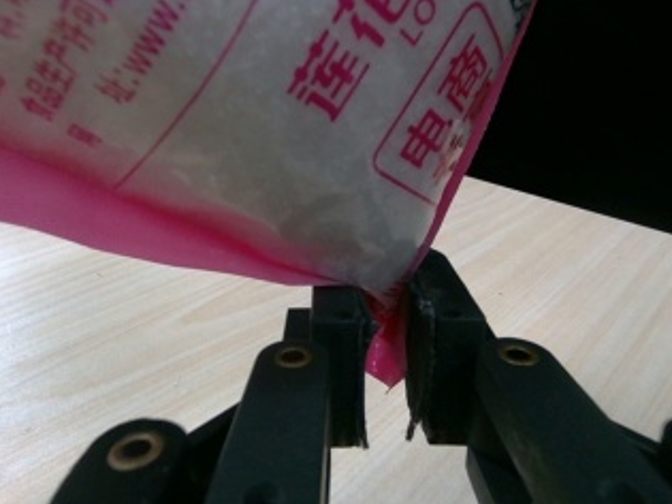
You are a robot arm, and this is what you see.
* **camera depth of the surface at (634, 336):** 20.7 cm
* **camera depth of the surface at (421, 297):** 8.2 cm
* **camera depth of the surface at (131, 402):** 17.4 cm
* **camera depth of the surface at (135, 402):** 17.4 cm
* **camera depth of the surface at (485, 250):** 27.5 cm
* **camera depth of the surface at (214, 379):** 18.5 cm
